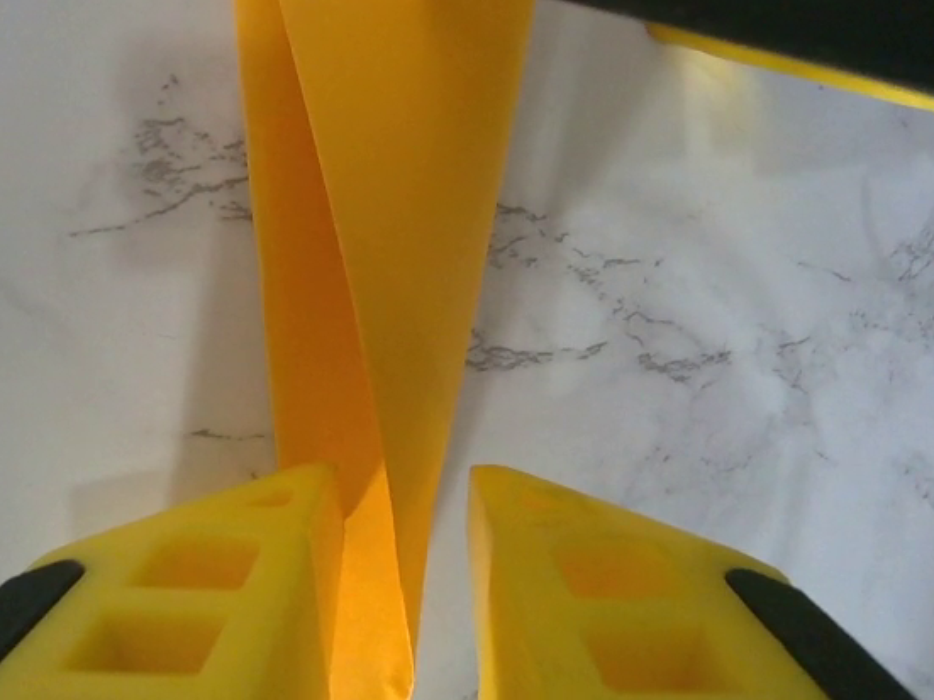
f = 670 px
the thin creased orange-yellow paper wedge distance (gripper tips): 61 millimeters
